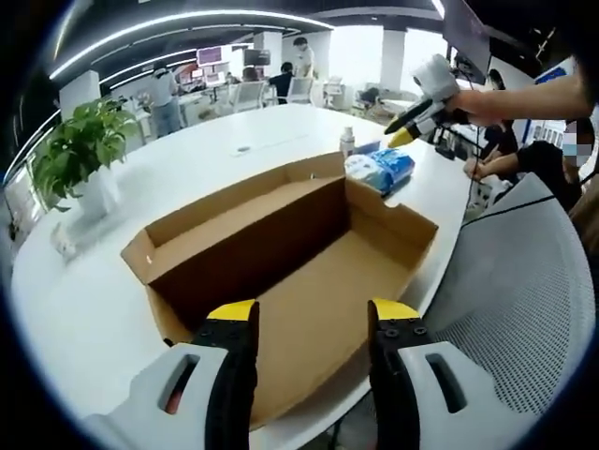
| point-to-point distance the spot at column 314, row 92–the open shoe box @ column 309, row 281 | 4.014 metres |
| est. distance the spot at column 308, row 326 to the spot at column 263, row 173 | 0.275 metres |
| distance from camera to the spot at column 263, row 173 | 0.364 metres |
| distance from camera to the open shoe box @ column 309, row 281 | 0.250 metres |
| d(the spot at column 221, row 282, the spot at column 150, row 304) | 0.088 metres |
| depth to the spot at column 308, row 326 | 0.203 metres |
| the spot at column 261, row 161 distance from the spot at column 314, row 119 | 0.508 metres |
